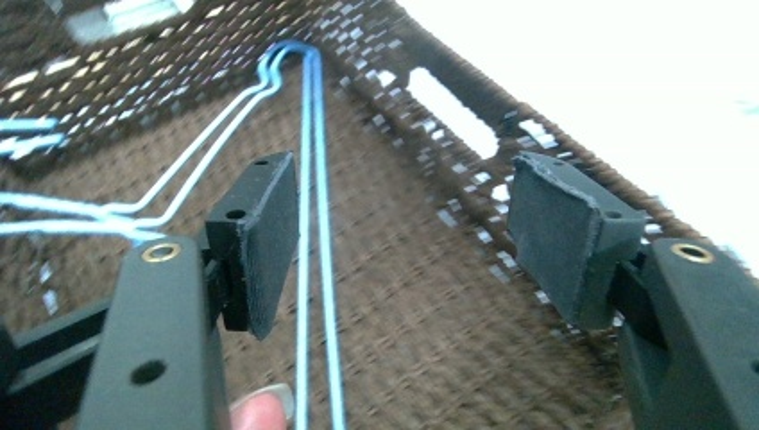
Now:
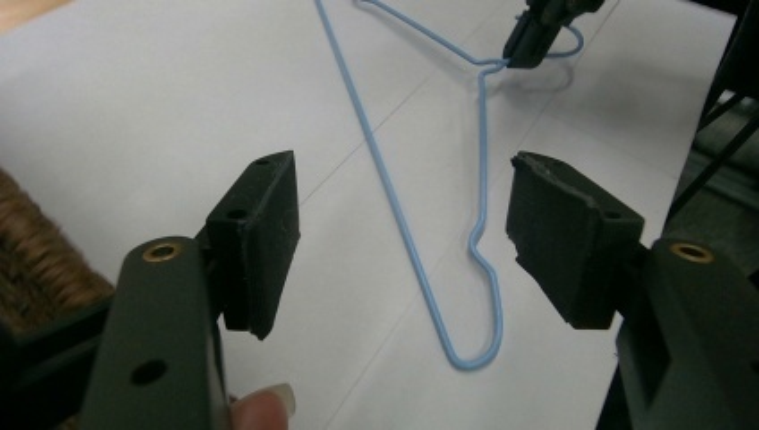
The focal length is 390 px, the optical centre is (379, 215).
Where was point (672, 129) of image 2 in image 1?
out of view
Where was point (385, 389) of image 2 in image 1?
hidden
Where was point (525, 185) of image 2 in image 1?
on the gripper
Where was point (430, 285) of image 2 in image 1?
hidden
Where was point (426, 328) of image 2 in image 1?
hidden
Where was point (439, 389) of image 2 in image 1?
hidden
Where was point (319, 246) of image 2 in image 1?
hidden
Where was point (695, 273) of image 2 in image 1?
on the gripper
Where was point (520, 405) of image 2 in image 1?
out of view
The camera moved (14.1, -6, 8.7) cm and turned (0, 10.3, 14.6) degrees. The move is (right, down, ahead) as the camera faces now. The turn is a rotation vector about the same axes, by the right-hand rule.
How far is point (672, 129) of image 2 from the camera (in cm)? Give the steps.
Match in image 1: out of view, so can't triangulate
Depth by eye: about 30.5 cm
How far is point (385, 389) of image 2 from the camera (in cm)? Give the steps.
Match in image 1: hidden, so can't triangulate
Depth by eye: about 19.4 cm
